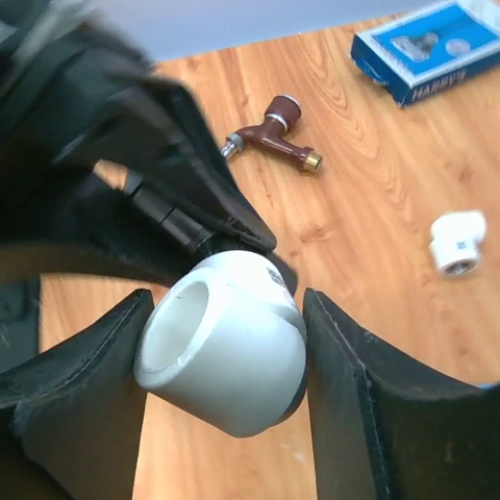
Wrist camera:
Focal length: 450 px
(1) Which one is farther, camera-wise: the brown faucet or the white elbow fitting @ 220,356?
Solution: The brown faucet
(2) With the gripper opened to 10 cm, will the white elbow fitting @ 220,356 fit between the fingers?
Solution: Yep
